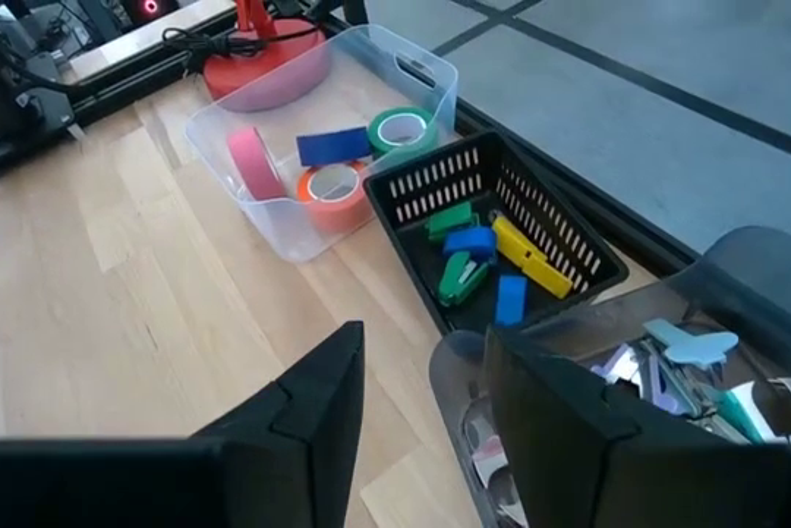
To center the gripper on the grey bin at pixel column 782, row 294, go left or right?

right

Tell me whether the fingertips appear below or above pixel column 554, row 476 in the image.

above

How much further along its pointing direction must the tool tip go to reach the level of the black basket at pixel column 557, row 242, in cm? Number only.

20.6

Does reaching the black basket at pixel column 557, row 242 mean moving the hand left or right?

right

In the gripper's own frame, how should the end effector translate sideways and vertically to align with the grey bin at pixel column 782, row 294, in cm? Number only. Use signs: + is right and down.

(19.4, 4.6)

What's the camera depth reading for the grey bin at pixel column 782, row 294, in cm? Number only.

24.4

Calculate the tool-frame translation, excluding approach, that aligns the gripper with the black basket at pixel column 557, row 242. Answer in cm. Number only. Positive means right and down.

(10.3, 4.4)

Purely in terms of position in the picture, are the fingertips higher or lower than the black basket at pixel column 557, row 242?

lower

